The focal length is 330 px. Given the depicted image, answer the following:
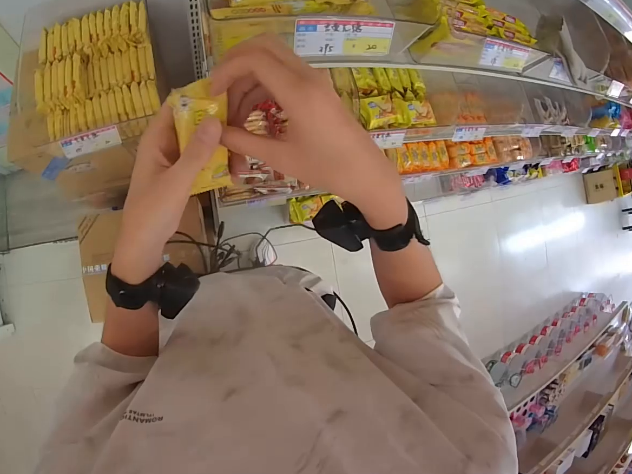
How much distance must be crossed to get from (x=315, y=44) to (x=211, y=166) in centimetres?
15.2

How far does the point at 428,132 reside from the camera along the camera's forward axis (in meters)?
0.705

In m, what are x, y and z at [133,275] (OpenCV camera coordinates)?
(-0.170, 0.039, 0.279)

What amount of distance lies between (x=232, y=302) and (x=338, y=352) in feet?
0.593

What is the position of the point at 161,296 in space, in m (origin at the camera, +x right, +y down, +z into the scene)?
(-0.158, 0.064, 0.313)

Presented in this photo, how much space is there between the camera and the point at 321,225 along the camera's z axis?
1.050 feet

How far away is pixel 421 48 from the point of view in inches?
14.58

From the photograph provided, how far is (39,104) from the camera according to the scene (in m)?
0.392

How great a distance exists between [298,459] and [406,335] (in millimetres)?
182

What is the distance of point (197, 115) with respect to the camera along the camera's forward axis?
22.4 centimetres

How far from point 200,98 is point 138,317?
0.243 meters

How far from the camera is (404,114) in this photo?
636mm

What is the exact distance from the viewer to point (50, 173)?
0.595 m

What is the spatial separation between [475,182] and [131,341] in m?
1.460

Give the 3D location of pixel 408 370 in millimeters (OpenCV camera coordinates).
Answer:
(97, 136, 312)

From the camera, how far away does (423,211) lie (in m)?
1.758

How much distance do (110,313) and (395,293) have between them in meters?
0.329

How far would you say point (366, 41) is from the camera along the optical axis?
0.946 ft
